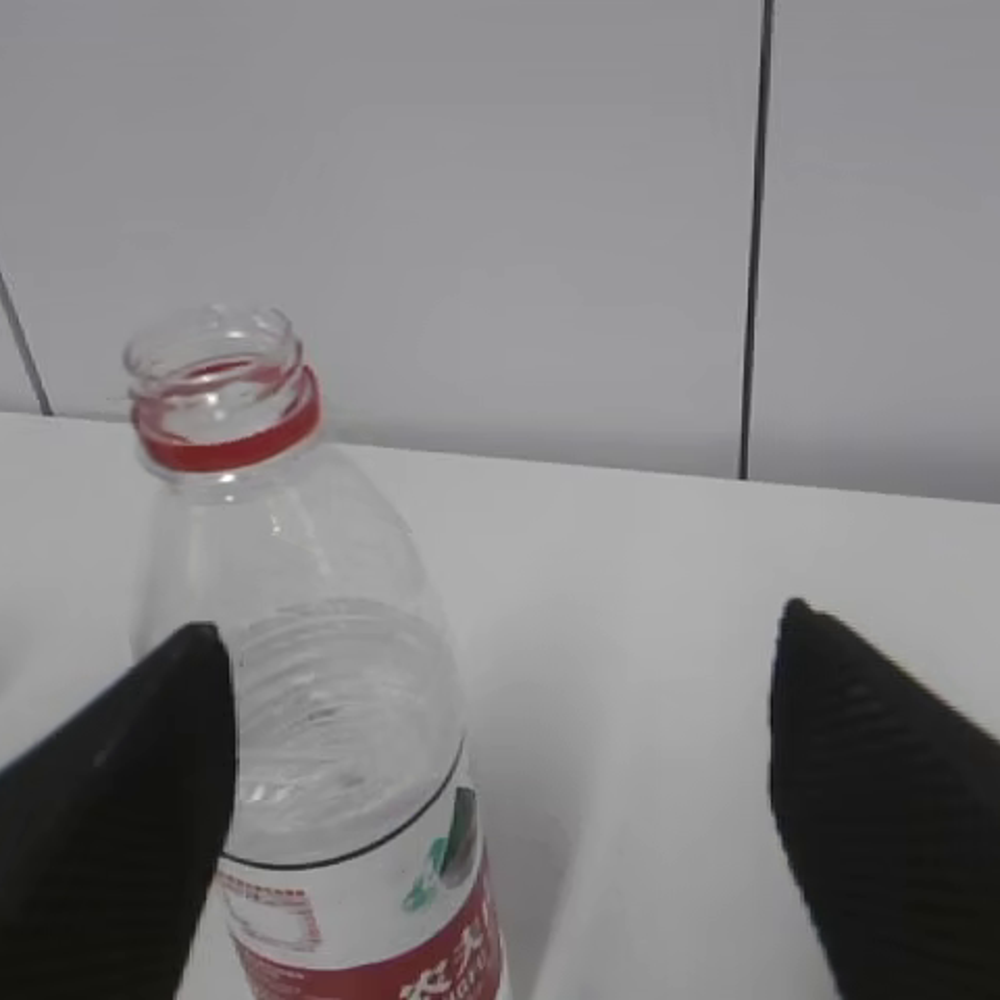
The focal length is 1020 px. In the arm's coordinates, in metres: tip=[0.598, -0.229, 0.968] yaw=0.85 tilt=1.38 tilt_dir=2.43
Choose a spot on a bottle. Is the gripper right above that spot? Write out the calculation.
Bottle: at (330, 730)
Where the gripper would land: below the image
Gap right in the image ≈ -0.034 m
Gap up in the image ≈ 0.043 m
Image right, in the arm's axes = (cos(yaw), sin(yaw)) = (cos(0.85), sin(0.85)) = (0.660, 0.751)
Image up, in the arm's axes = (-sin(yaw), cos(yaw)) = (-0.751, 0.660)
Move = gap right * image right + gap up * image up = -0.034 * (0.660, 0.751) + 0.043 * (-0.751, 0.660) = (-0.055, 0.003) m
Goal = tip + move = (0.598, -0.229) + (-0.055, 0.003) = (0.543, -0.226) m
Distance to move = sqrt((-0.055)^2 + 0.003^2) = 0.055 m
Lined up (within 0.02 m)? 0.055 >= 0.02, so no
